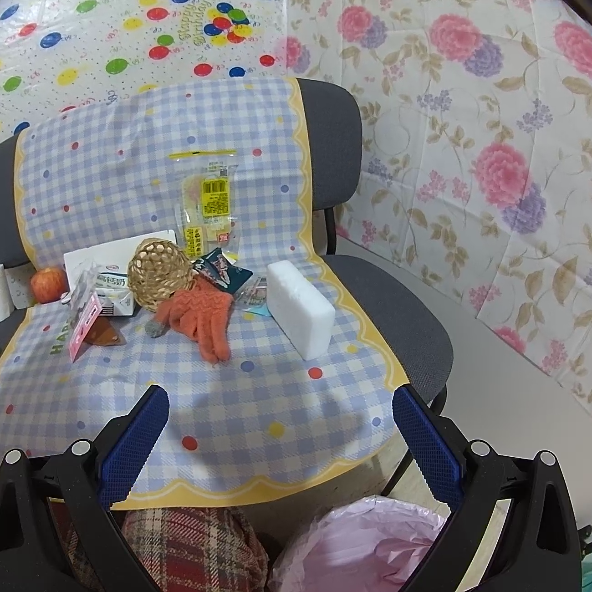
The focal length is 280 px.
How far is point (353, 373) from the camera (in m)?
0.290
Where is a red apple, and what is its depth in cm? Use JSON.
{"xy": [48, 284], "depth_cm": 38.6}
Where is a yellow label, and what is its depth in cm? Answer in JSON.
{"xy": [214, 190], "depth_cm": 44.6}
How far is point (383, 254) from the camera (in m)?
0.616
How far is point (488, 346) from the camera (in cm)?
44.1
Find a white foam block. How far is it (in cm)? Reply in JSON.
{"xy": [303, 313], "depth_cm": 27.6}
